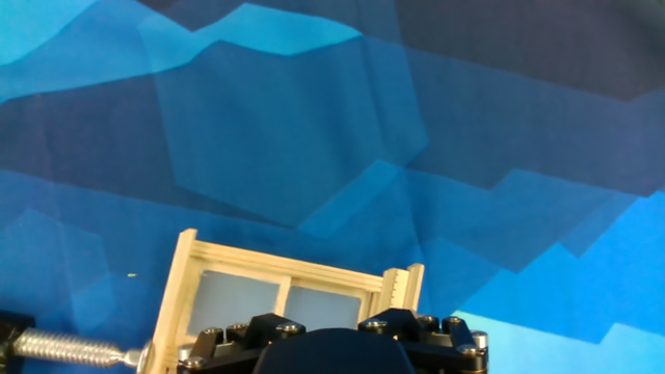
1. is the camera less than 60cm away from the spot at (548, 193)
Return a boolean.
true
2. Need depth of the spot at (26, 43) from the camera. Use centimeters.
The camera is 28.6cm from the spot at (26, 43).
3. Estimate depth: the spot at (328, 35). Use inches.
Around 12.2in.
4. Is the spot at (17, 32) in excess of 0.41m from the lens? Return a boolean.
false
